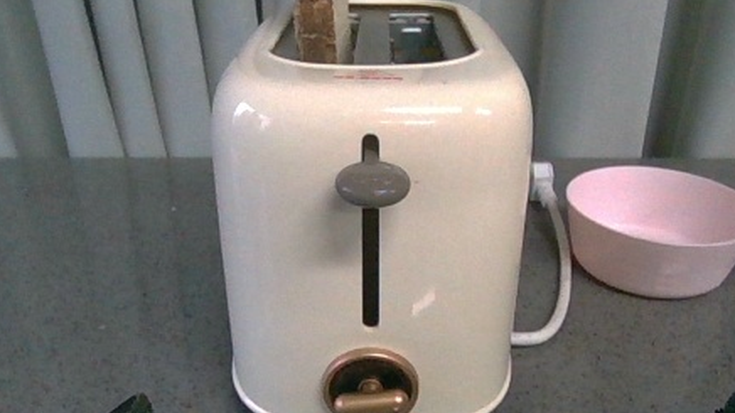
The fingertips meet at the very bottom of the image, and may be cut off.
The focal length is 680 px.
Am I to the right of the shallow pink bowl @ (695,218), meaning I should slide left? no
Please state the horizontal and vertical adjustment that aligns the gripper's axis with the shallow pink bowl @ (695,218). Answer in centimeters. right 21.8 / down 13.5
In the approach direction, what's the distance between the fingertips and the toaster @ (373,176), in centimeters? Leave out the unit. 12.3
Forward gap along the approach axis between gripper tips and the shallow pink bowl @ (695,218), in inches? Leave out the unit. 13.3
